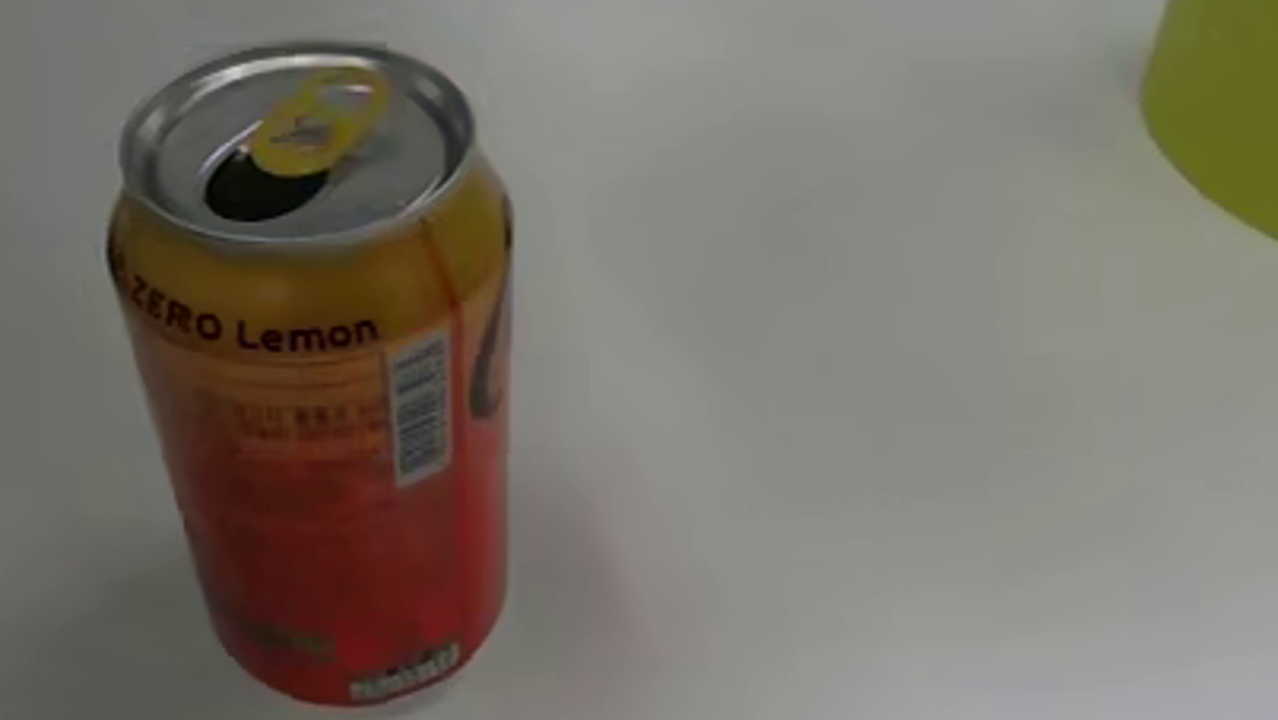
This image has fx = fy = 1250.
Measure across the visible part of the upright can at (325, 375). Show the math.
Real size: about 6.1 cm
Endpoints: (141, 375), (508, 375)
Size in pixels = 508 - 141 = 367 px
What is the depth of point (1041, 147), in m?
0.42
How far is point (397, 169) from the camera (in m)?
0.19
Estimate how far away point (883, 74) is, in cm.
44.7
